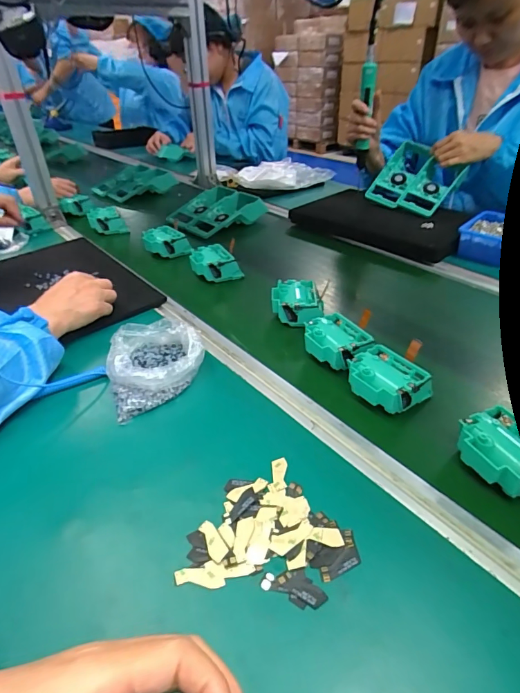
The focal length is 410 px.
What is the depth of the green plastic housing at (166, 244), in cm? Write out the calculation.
Edge pixels: (142, 242), (189, 242)
Physical size ≈ 9.3 cm
Size in the image = 189 - 142 = 47 px
Depth = focal length · physical size / size in the image = 410 · 9.3 / 47 = 81.1 cm
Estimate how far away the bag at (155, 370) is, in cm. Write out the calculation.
Edge pixels: (126, 322), (126, 422)
Physical size ≈ 12.0 cm
Size in the image = 422 - 322 = 100 px
Depth = focal length · physical size / size in the image = 410 · 12.0 / 100 = 49.2 cm
